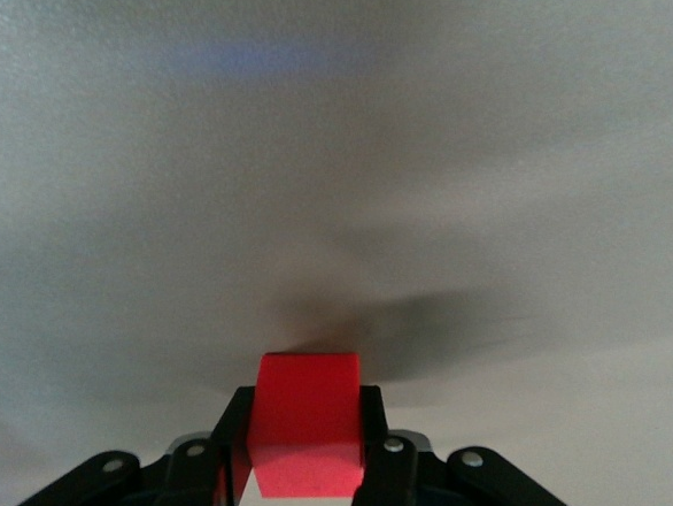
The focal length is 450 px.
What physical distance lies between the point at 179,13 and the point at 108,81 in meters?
0.026

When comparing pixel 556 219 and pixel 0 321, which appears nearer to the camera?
pixel 556 219

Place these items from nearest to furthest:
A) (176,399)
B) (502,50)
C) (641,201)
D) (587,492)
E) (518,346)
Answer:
1. (502,50)
2. (641,201)
3. (518,346)
4. (176,399)
5. (587,492)

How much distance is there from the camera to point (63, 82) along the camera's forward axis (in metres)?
0.108

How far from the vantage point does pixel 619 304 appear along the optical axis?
0.145 metres

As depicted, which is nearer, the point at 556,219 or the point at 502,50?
the point at 502,50

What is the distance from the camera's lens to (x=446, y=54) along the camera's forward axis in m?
0.101

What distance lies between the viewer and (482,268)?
0.453 ft

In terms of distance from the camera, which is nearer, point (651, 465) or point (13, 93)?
point (13, 93)

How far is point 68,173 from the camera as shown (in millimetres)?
123

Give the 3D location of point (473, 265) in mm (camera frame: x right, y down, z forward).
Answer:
(42, 4, 137)

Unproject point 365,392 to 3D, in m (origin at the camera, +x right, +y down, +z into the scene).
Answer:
(0.010, 0.047, 0.151)

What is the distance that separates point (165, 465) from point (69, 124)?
0.093 meters

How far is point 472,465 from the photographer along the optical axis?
0.346ft

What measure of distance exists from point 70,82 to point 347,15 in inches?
2.74

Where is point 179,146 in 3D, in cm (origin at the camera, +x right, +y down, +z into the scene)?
(-4.2, -2.8, 11.7)

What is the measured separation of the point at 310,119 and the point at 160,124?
0.039 m

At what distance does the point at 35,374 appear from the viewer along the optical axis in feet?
0.581

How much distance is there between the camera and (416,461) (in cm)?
11.1

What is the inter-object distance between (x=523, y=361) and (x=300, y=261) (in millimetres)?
91

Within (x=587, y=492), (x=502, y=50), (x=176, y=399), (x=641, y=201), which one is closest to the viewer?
(x=502, y=50)

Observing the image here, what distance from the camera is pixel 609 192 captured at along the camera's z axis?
0.121 m

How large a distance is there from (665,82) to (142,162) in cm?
13.2
